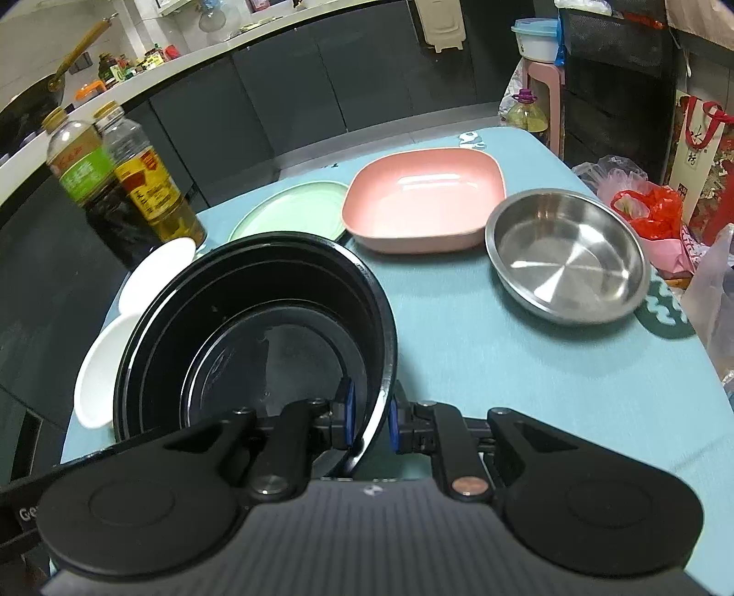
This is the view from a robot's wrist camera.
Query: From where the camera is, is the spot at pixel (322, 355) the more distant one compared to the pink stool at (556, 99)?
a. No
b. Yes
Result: a.
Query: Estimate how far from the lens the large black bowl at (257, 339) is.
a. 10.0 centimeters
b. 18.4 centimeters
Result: b.
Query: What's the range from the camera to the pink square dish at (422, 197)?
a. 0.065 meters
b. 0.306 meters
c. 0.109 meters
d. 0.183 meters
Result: b.
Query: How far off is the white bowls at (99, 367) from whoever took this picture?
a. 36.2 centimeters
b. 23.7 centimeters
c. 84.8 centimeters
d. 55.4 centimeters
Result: b.
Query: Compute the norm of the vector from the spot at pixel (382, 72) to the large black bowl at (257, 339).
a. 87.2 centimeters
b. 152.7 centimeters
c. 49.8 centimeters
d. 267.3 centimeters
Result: b.
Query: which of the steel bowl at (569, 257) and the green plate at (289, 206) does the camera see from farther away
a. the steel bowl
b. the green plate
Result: b.
